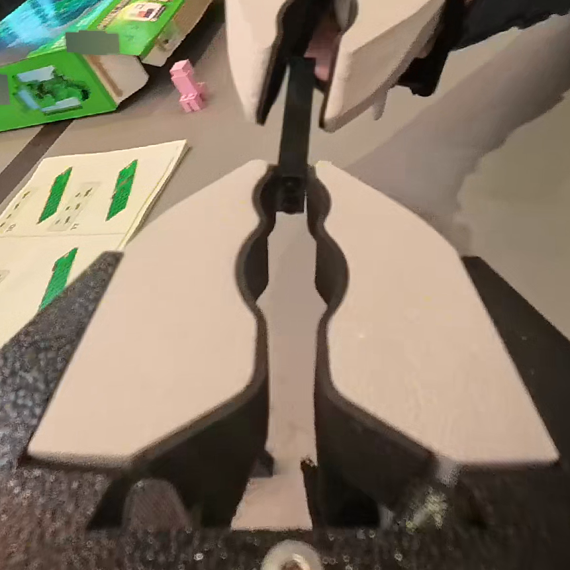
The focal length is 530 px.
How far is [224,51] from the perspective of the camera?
0.517 m

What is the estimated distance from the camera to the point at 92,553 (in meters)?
0.056

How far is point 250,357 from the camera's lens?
79 millimetres

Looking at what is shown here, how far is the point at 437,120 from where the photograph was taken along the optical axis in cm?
33.0

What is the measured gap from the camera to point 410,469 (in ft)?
0.228

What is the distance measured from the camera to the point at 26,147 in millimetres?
558

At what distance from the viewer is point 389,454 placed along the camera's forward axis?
7.1 centimetres

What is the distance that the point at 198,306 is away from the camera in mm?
86

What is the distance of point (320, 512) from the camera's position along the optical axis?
0.725 feet
